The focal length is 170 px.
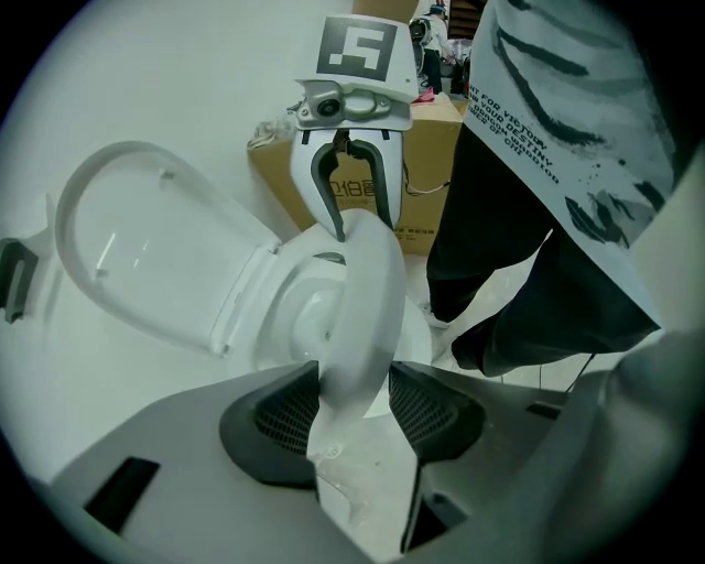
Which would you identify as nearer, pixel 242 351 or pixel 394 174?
pixel 394 174

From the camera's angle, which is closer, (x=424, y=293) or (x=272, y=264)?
(x=272, y=264)

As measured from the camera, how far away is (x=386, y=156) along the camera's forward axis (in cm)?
13.3

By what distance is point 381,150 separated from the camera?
129 millimetres

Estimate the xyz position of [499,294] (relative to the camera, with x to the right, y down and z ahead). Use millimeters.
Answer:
(750, 68, 697)

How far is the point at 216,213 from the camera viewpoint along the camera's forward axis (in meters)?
0.333

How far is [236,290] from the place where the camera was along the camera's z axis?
1.358 ft

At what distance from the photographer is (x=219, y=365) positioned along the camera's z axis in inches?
13.76

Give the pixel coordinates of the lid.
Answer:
(144,242)

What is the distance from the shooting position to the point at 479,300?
0.714 metres

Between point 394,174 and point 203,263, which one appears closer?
point 394,174

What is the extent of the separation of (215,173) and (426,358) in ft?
2.849

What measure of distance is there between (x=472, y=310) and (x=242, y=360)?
92.6 cm

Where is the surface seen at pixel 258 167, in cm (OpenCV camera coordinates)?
(-42.2, -50.4, 59.6)

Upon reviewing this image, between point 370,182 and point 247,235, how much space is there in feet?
1.485

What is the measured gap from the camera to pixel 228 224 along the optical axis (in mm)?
368

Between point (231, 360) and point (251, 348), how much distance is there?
2.98 inches

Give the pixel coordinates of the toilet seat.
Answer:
[369,288]

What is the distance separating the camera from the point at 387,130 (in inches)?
4.75
